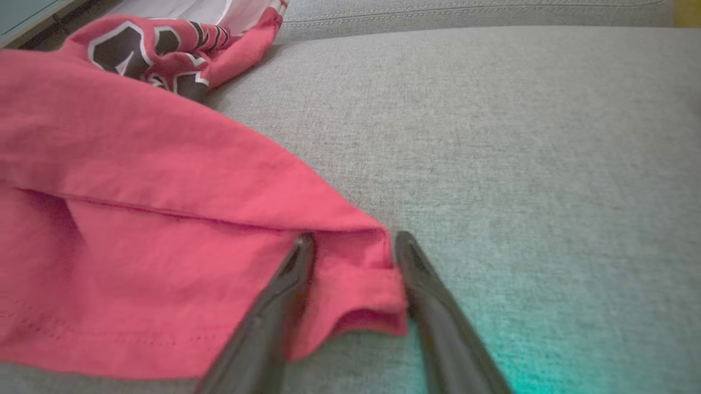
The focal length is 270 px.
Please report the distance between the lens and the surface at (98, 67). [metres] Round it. approximately 0.13 metres
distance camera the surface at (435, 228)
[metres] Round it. approximately 0.10 metres
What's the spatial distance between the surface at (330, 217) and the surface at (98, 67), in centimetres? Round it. approximately 15 centimetres
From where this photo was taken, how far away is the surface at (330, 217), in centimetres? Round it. approximately 10 centimetres
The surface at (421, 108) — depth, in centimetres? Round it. approximately 15 centimetres
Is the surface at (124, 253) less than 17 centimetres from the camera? yes
